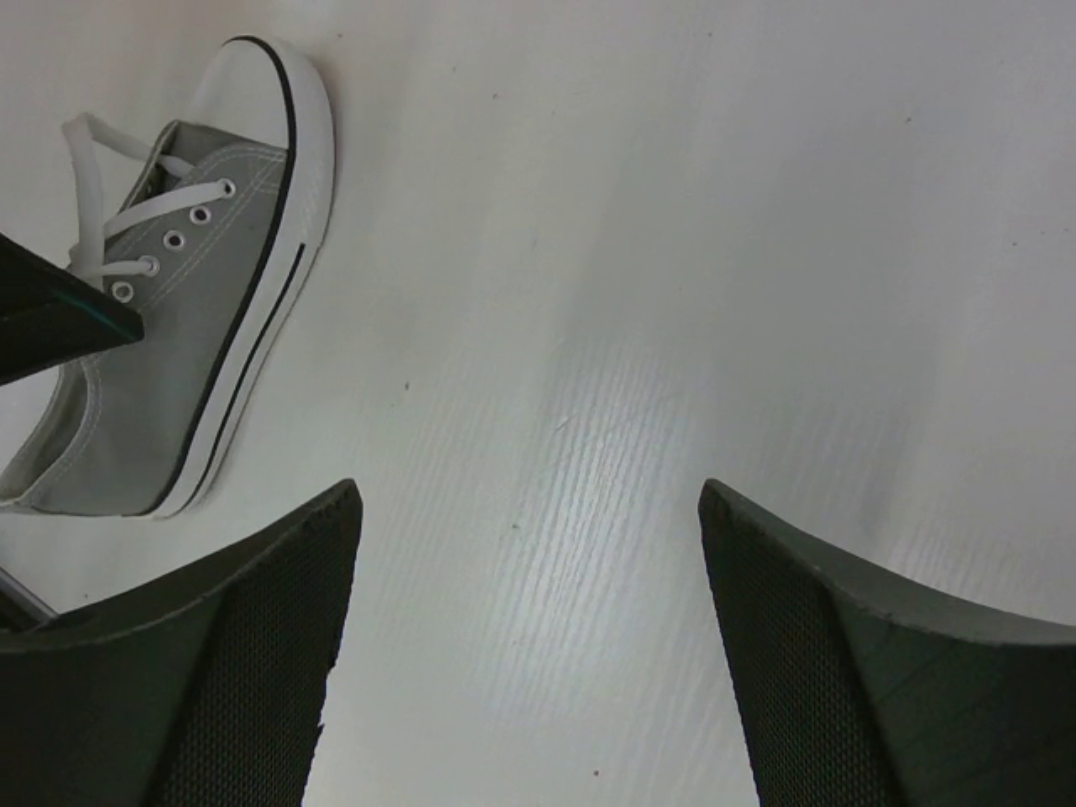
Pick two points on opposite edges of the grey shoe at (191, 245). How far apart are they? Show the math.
Real span ≈ 25.0 cm
Endpoints: (118, 513), (248, 38)
Span in pixels = √((248 − 118)² + (513 − 38)²) = 492 px
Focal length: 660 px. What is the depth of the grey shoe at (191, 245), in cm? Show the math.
Distance = focal length × real span ÷ span in pixels = 660 × 25.0 ÷ 492 = 33.5 cm
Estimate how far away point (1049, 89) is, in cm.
20.7
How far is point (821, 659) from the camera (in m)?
0.09
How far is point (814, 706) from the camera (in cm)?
8.7
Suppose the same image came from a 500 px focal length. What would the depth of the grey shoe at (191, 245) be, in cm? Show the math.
Distance = focal length × real span ÷ span in pixels = 500 × 25.0 ÷ 492 = 25.4 cm
